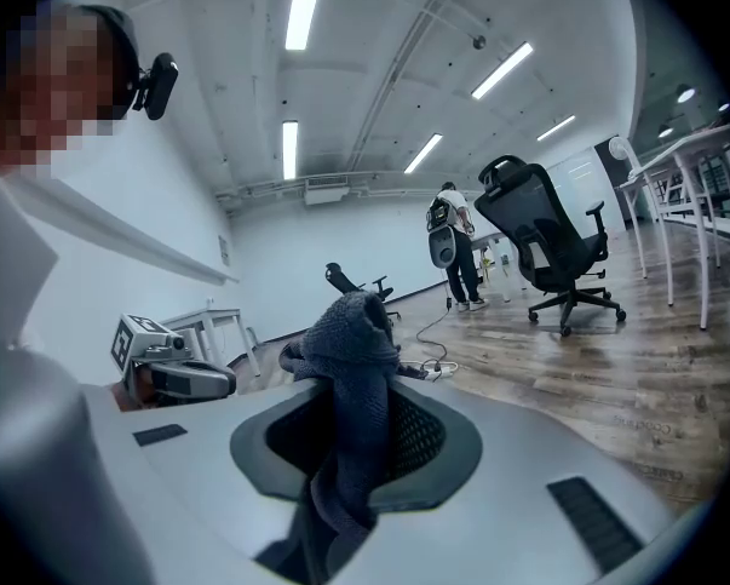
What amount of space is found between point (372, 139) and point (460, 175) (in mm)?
3621

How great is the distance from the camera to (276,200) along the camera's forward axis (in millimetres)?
3659

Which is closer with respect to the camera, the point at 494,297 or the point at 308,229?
the point at 494,297

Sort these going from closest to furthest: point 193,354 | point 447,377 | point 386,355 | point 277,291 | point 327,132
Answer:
point 386,355 → point 447,377 → point 193,354 → point 327,132 → point 277,291

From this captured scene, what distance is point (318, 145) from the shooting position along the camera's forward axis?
2.754 metres

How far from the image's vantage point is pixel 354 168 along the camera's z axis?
3650mm

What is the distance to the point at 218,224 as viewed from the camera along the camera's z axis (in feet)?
8.811

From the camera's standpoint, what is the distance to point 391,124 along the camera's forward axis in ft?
9.016

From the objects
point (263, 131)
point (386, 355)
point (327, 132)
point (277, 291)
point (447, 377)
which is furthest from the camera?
point (277, 291)

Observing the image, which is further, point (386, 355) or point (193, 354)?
point (193, 354)

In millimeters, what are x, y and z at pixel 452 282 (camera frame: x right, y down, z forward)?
(1052, -112, 2096)

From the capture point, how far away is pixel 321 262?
12.913 feet

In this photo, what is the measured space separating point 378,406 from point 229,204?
14.448 feet

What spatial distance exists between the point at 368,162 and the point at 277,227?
2.556 m

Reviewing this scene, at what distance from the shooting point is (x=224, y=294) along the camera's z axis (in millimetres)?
2717

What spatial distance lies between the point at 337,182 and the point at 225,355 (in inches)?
148.52

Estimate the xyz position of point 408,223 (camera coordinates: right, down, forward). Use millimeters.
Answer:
(1186, -1858, 4690)

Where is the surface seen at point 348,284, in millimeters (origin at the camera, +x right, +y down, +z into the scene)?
(-225, -113, 2415)

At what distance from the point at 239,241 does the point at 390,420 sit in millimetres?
4457

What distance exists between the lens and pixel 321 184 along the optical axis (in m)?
3.348

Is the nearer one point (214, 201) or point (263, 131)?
point (263, 131)

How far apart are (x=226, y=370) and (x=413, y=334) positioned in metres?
1.801

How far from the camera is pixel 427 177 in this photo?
460.6cm
